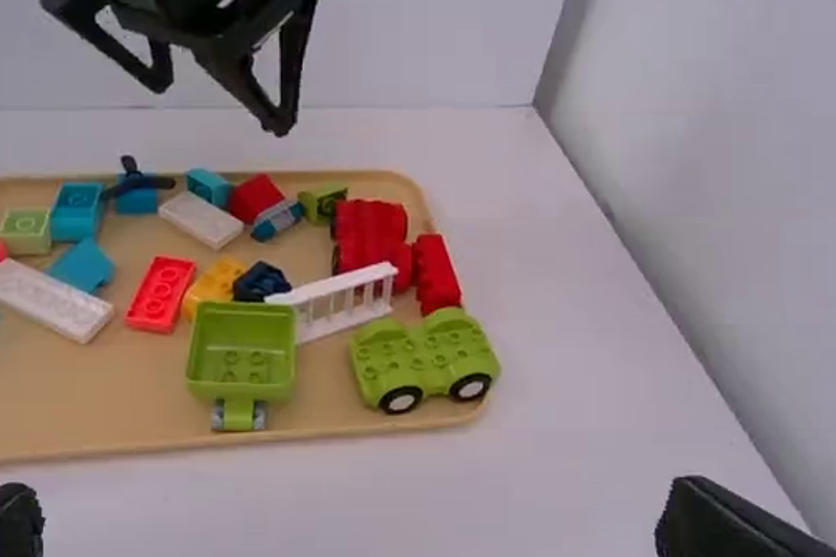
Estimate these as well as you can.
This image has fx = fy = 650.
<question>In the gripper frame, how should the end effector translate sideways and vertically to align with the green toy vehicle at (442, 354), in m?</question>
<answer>Right: 0.059 m, then down: 0.161 m</answer>
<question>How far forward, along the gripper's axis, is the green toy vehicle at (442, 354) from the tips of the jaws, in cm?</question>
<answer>About 29.7 cm</answer>
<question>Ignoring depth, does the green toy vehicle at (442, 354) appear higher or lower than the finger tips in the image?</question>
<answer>Higher</answer>
